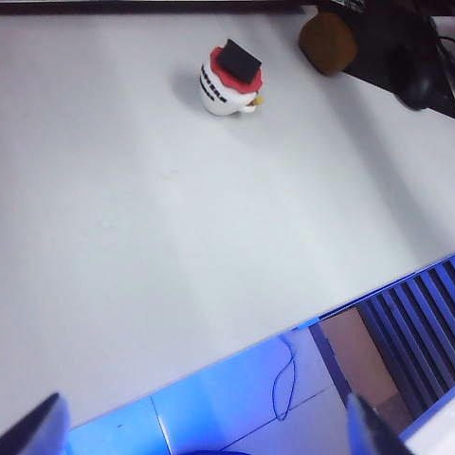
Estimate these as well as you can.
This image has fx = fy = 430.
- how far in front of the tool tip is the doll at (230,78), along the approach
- About 0.317 metres
